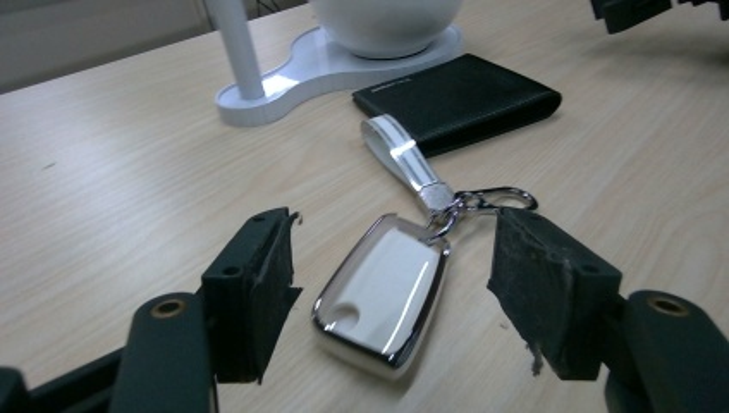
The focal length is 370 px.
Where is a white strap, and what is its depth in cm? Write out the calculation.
Pixel: (404, 155)
Edges: (393, 174), (419, 152)
Size in pixels = √((419 − 393)² + (174 − 152)²) = 34 px
Real size ≈ 1.9 cm
Depth = focal length × real size / size in pixels = 370 × 1.9 / 34 = 20.7 cm
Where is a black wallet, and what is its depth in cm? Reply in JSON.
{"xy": [461, 104], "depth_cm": 24.9}
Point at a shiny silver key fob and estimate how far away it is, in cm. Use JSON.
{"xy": [384, 288], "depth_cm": 14.6}
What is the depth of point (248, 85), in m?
0.283
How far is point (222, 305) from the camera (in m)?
0.069
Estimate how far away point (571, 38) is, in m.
0.383
